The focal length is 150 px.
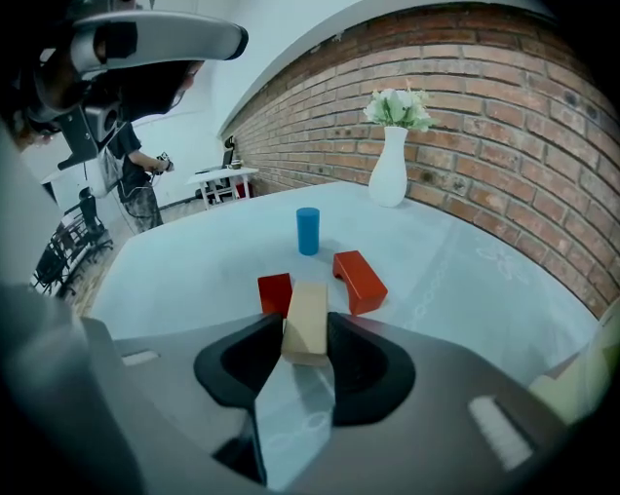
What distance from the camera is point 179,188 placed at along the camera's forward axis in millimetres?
2585

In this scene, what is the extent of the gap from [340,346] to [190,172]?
4.048 m

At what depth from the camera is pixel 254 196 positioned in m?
1.794

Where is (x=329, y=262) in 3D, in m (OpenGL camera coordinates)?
(0.026, -0.020, -0.195)

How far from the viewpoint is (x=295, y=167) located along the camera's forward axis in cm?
88.2

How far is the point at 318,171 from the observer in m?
0.739

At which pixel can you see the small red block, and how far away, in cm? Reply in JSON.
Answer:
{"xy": [276, 292], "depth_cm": 12.7}

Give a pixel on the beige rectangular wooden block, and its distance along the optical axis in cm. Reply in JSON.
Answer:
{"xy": [306, 307], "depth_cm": 10.7}

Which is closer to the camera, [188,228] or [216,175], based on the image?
[188,228]

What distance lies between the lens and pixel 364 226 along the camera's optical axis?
27.7cm

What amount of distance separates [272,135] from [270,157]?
0.181 m

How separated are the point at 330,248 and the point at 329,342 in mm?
142

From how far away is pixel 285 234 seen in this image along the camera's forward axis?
0.252 meters

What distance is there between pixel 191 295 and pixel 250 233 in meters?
0.143

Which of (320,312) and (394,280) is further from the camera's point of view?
(394,280)

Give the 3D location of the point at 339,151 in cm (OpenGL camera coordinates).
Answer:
(13.3, 42.3, -58.1)

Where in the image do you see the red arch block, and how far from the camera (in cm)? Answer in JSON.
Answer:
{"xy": [360, 282], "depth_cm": 12.7}

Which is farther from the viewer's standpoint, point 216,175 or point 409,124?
point 216,175

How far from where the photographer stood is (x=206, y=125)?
224.5 centimetres

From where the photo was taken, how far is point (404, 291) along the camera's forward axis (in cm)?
15.3
